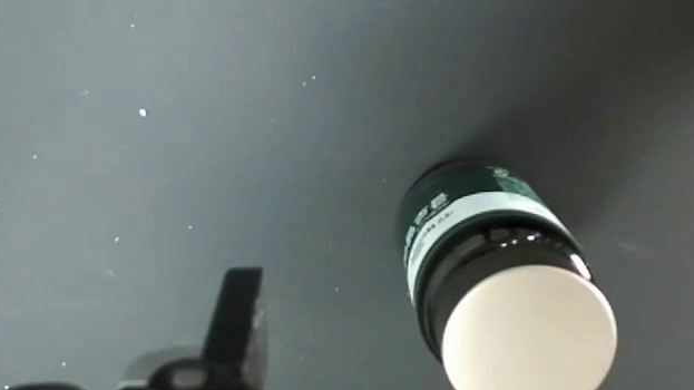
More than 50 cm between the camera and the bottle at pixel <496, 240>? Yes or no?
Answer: No
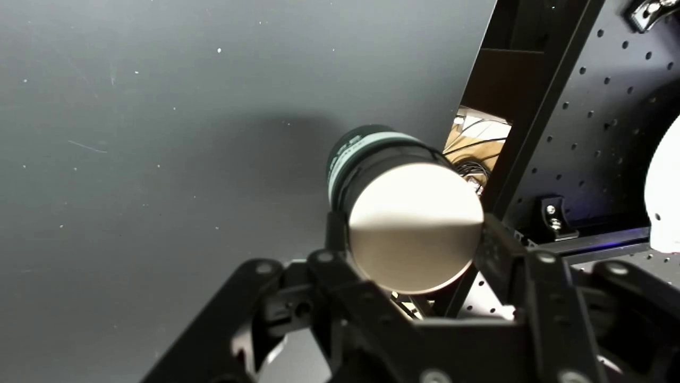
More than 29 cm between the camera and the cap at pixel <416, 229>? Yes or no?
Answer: No
